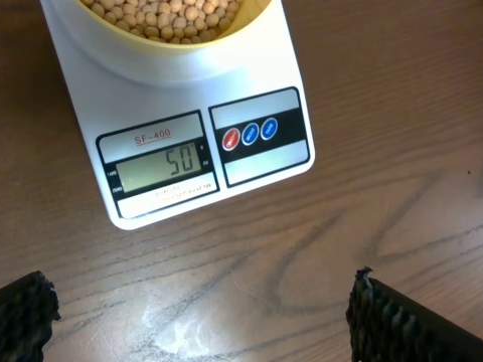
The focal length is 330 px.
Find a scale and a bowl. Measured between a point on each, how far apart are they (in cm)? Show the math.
Scale: pixel (182, 96), depth ~ 20.6 cm
Bowl: pixel (173, 29), depth ~ 17.1 cm
Gap in the image plane ~ 2.6 cm
Depth gap = 20.6 - 17.1 = 3.5 cm
Straight-line distance = sqrt(gap in the image plane**2 + depth gap**2) = sqrt(2.6**2 + 3.5**2) = 4.4 cm
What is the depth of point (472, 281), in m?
0.30
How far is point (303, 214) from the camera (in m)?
0.26
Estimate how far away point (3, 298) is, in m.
0.08
